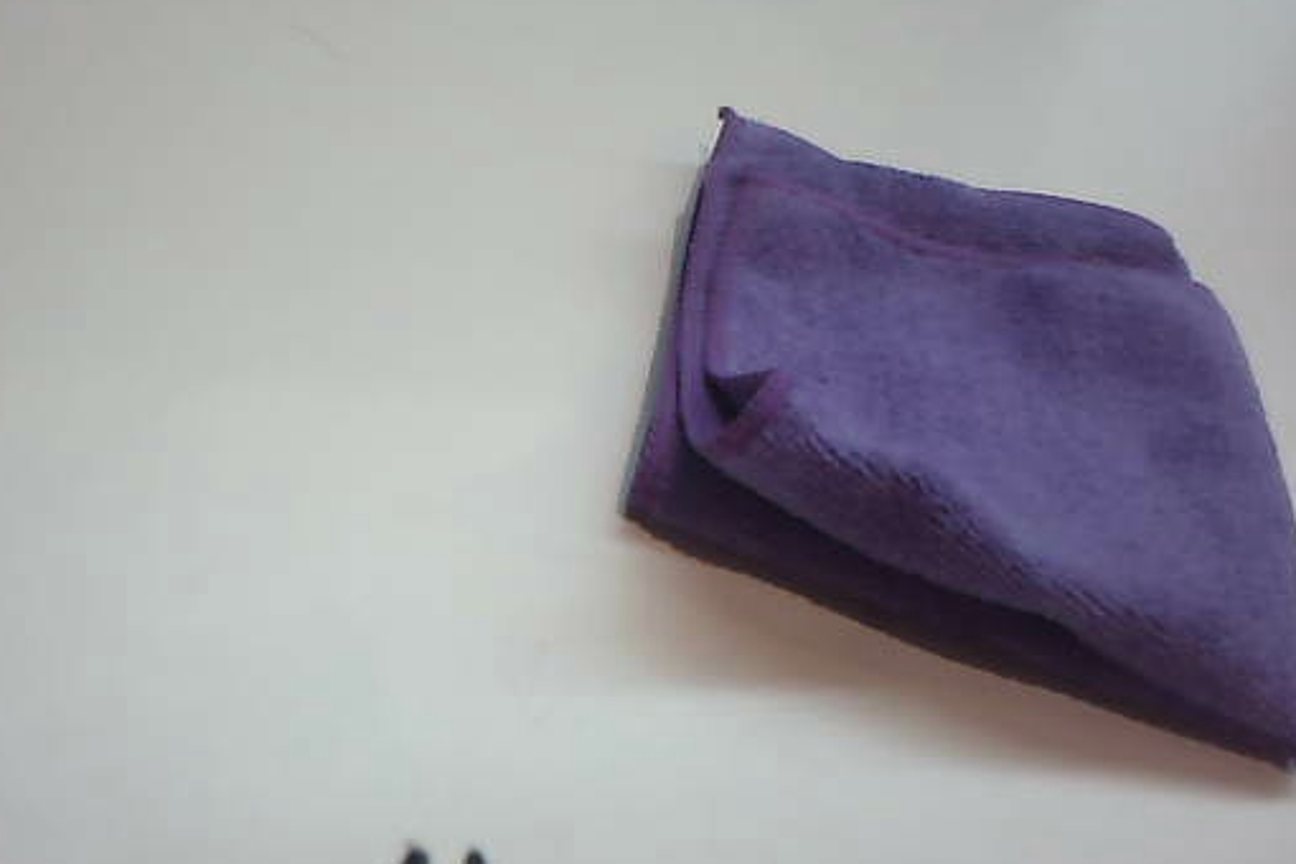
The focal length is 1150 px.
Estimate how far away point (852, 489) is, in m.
0.216
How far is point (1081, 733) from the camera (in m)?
0.235
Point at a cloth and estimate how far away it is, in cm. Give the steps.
Location: (992, 435)
Edges: (667, 312), (1294, 520)
Size in pixels = √((1294 − 667)² + (520 − 312)²) = 661 px
Actual size ≈ 14.9 cm
Distance = focal length × actual size / size in pixels = 1150 × 14.9 / 661 = 25.9 cm
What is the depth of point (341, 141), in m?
0.313
